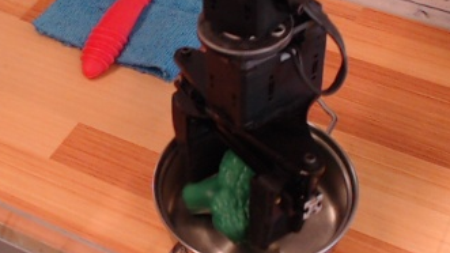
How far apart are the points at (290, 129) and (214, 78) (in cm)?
4.0
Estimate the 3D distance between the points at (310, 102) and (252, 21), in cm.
6.5
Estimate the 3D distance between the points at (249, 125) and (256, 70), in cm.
3.0
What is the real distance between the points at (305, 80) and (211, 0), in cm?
6.3
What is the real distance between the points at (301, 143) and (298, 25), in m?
0.050
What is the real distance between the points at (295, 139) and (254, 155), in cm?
2.6
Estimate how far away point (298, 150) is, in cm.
34.9
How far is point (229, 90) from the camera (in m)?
0.353
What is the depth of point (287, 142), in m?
0.353
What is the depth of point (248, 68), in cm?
33.9
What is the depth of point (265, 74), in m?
0.347
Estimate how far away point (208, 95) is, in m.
0.373
